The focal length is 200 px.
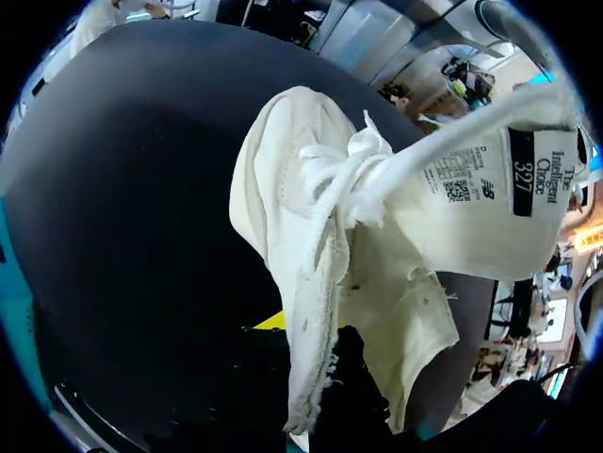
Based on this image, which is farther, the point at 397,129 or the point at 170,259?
the point at 397,129

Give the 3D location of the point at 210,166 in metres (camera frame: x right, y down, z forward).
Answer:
(-0.095, -0.069, 0.191)

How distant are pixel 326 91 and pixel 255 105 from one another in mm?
137

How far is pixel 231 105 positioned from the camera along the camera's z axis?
213 mm

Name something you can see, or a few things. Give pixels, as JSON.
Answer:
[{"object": "shoe", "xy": [310, 236]}, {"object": "tongue label", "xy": [489, 188]}]

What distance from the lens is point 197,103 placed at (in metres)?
0.197

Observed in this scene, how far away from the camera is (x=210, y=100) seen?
0.670ft

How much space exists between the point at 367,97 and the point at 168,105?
13.90 inches

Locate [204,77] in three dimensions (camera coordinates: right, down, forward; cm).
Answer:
(-14.2, -23.0, 20.8)

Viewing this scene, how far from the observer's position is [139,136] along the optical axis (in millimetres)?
164

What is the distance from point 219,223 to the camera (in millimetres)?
184

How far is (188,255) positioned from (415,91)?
7.705 ft

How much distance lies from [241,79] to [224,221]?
8.73 inches

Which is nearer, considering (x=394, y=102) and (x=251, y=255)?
(x=251, y=255)

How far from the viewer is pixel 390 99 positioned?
1.488 m

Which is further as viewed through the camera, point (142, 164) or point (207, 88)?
point (207, 88)

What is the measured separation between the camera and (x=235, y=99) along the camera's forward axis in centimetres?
21.7

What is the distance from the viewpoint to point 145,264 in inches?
5.91
